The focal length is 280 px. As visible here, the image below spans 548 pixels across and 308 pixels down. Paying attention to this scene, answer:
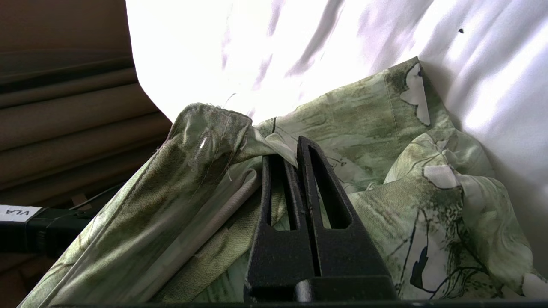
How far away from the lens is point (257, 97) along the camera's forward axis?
0.312 metres

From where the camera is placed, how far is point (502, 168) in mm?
168

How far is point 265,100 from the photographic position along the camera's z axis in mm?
303

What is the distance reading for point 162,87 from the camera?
486 mm

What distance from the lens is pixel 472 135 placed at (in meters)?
0.172

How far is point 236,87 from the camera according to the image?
1.110 feet
